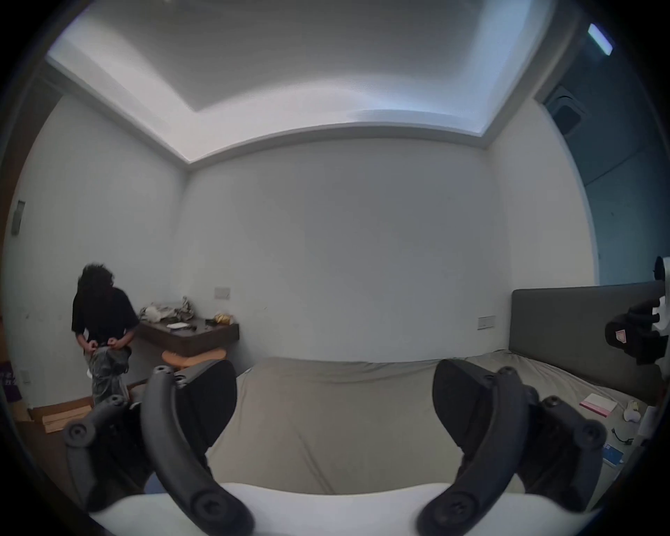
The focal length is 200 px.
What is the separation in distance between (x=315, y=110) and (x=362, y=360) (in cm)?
224.7

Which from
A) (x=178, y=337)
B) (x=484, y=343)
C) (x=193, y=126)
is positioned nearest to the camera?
(x=178, y=337)

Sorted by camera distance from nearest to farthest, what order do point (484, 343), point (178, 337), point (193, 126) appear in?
1. point (178, 337)
2. point (484, 343)
3. point (193, 126)

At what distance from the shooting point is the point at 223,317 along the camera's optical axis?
1.40 meters

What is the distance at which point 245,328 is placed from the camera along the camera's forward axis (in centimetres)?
148.7

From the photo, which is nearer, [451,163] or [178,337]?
[178,337]

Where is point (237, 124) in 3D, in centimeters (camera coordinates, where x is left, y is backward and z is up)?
(106.4, -161.7, 157.4)

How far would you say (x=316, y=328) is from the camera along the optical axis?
4.632 ft

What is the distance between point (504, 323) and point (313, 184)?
197.6 centimetres

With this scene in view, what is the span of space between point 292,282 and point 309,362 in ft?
2.01

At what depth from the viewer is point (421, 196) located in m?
1.40

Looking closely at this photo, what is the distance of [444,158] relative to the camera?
4.599 ft

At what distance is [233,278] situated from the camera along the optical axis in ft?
5.06

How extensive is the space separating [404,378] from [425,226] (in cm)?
106.9

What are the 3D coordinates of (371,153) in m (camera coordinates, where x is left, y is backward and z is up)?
(-0.305, -1.492, 0.986)

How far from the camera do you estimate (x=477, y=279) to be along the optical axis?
1282 millimetres

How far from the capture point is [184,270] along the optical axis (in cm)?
163.7

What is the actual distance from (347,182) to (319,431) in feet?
5.26

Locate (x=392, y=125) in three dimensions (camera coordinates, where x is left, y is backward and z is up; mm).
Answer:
(-478, -1338, 1200)

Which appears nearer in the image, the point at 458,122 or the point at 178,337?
the point at 178,337

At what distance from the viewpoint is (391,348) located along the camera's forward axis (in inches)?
52.19

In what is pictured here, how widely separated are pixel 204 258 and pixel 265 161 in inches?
42.55

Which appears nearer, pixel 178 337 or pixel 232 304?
pixel 178 337
